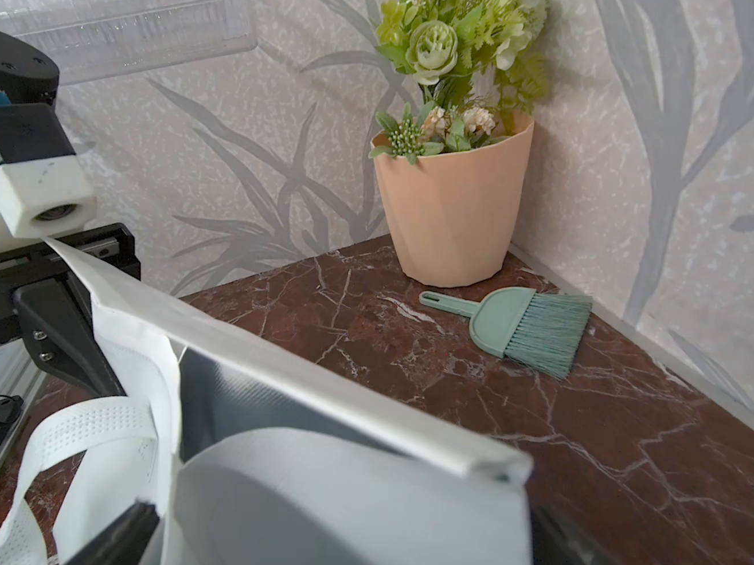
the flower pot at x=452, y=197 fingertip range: 41.0 centimetres
